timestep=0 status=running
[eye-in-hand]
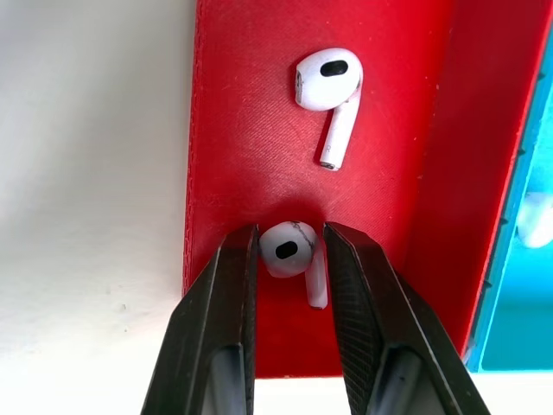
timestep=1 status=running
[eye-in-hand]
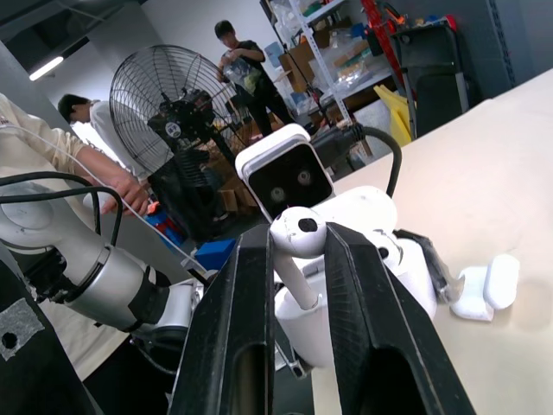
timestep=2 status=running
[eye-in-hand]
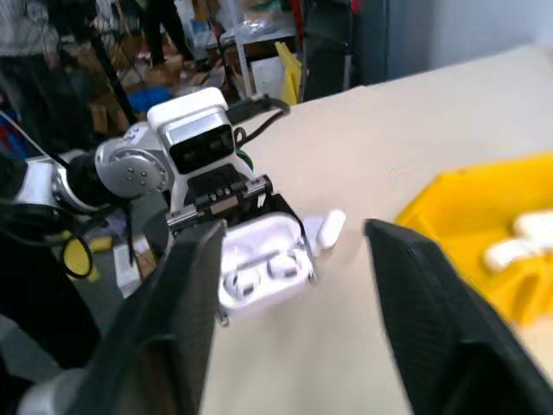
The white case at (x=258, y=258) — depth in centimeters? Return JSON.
{"estimate_cm": 17.1}

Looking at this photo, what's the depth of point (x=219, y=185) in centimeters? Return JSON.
{"estimate_cm": 23.3}

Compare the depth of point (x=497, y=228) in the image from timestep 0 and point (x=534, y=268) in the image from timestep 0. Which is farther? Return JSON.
{"estimate": "point (x=534, y=268) in the image from timestep 0"}

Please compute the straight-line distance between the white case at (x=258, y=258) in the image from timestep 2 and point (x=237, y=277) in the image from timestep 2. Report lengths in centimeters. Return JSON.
{"estimate_cm": 1.5}

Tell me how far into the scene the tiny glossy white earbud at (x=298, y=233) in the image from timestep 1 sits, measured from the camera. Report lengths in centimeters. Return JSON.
{"estimate_cm": 9.6}

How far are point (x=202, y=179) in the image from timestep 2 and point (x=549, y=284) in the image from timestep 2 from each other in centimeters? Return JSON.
{"estimate_cm": 25.3}

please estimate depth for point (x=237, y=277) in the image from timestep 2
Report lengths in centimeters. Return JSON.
{"estimate_cm": 16.4}

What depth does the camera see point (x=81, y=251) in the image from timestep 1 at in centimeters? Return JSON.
{"estimate_cm": 27.4}

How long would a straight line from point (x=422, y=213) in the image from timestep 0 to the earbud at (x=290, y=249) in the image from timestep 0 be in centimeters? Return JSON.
{"estimate_cm": 4.6}

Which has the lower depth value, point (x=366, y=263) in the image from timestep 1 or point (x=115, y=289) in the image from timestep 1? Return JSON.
{"estimate": "point (x=366, y=263) in the image from timestep 1"}

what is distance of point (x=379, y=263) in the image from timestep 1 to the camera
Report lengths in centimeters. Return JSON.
{"estimate_cm": 7.4}

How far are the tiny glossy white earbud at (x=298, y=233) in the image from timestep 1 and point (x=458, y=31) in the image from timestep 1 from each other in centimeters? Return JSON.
{"estimate_cm": 128.4}

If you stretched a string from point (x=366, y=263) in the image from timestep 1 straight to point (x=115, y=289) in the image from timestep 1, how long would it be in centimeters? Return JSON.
{"estimate_cm": 26.9}

